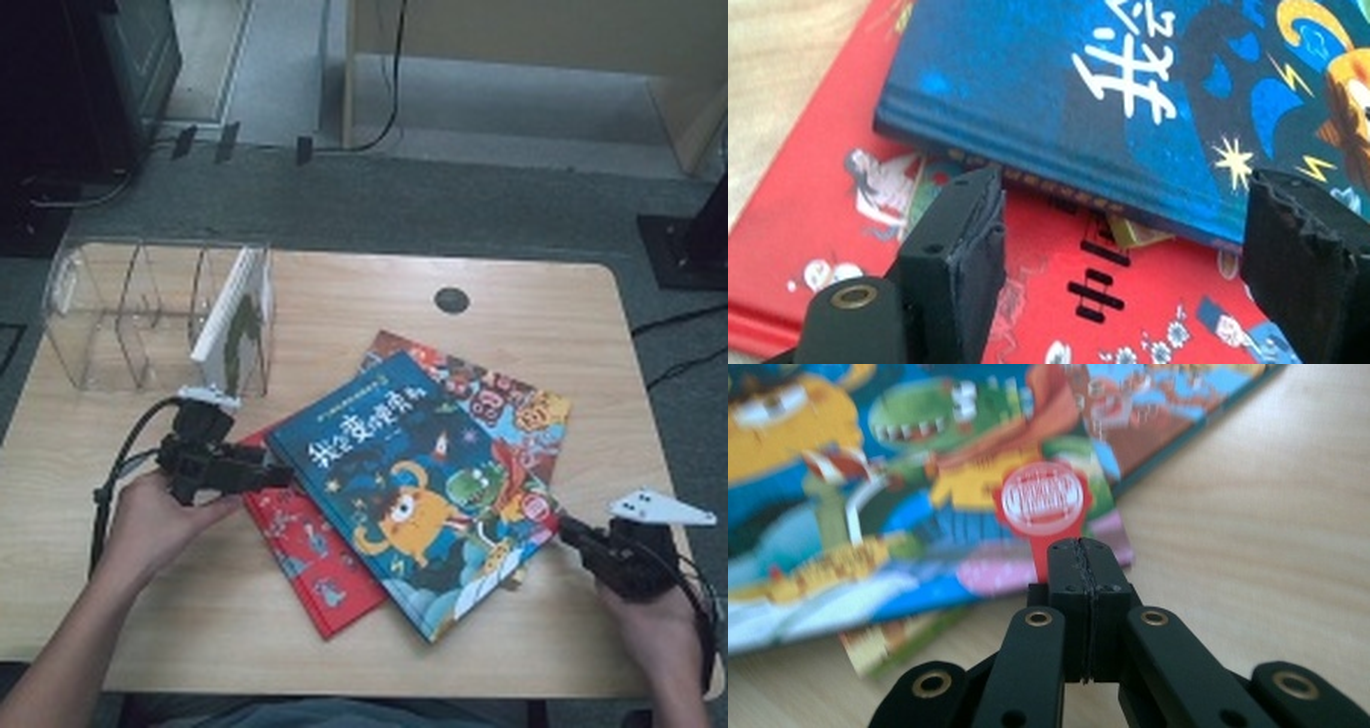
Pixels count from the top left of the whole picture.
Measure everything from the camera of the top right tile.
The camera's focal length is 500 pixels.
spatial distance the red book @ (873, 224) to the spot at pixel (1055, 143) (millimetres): 50
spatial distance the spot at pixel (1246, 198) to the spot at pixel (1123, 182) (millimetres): 41
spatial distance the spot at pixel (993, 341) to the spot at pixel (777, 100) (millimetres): 88
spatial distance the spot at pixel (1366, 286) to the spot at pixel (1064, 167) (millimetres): 77
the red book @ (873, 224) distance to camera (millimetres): 128
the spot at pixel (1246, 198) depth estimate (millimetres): 146
